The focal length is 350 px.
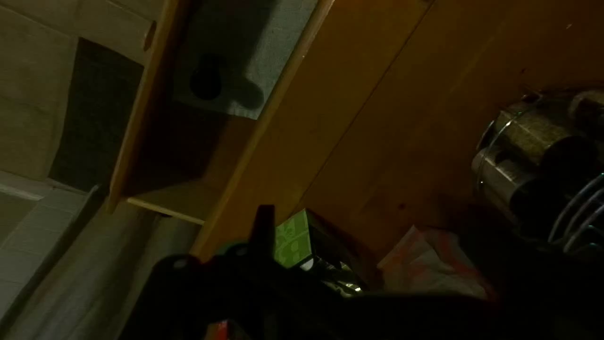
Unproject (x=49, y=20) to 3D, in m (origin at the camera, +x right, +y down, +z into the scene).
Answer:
(-0.784, -0.467, 1.070)

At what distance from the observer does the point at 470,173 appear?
0.439 meters

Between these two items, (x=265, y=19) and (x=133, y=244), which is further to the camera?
(x=133, y=244)

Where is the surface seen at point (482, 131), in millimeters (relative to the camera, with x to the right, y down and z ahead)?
(209, -46, 406)

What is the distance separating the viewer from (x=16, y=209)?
1320mm

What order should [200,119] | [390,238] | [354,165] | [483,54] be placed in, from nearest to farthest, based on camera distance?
[483,54] < [354,165] < [390,238] < [200,119]

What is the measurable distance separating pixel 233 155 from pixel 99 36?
2.560 feet

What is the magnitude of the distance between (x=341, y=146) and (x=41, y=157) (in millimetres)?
1427

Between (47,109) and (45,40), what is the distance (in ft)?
0.831

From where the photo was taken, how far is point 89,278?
1100mm

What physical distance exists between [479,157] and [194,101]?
46.3cm

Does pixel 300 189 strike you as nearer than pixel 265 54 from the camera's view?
Yes

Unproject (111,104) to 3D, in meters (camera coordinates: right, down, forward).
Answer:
(-0.687, -0.240, 1.238)

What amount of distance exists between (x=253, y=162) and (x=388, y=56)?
186 millimetres

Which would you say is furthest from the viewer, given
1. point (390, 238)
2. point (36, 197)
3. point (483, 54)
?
point (36, 197)

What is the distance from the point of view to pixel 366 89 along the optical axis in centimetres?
36.3

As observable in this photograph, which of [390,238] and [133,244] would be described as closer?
[390,238]

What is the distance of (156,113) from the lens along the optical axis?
60.7cm

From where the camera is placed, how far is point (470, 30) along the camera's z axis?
339mm

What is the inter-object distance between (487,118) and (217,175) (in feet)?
1.627

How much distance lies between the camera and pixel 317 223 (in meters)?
0.447

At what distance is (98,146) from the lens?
1.327 meters

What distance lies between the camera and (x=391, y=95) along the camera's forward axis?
370 millimetres
